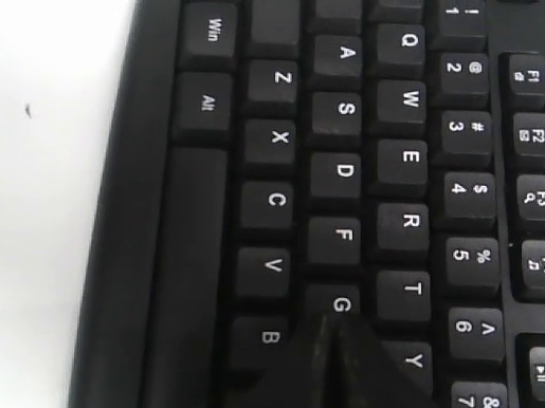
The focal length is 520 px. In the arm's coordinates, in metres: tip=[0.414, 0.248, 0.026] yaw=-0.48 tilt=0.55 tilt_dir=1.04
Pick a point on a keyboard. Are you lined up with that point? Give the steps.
Keyboard: at (375, 159)
Where the gripper would land: (329, 373)
Offset right in the image ≈ 0.013 m
Offset up in the image ≈ 0.060 m
Image right, in the arm's axes = (cos(yaw), sin(yaw)) = (cos(-0.48), sin(-0.48)) = (0.887, -0.462)
Image up, in the arm's axes = (-sin(yaw), cos(yaw)) = (0.462, 0.887)
Move = offset right · image right + offset up · image up = 0.013 · (0.887, -0.462) + 0.060 · (0.462, 0.887) = (0.039, 0.047) m
Target = tip + move = (0.414, 0.248) + (0.039, 0.047) = (0.453, 0.295) m
Length of the move = √(0.039² + 0.047²) = 0.061 m
Lined up (within 0.02 m)? 0.061 ≥ 0.02, so no
